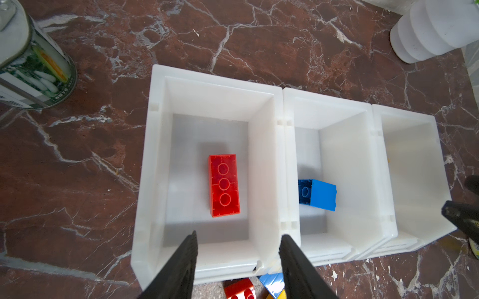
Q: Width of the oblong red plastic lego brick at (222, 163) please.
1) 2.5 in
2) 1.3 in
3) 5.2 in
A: 2
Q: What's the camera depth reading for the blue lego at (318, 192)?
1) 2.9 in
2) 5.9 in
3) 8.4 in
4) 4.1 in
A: 3
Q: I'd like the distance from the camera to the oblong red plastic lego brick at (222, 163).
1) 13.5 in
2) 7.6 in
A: 2
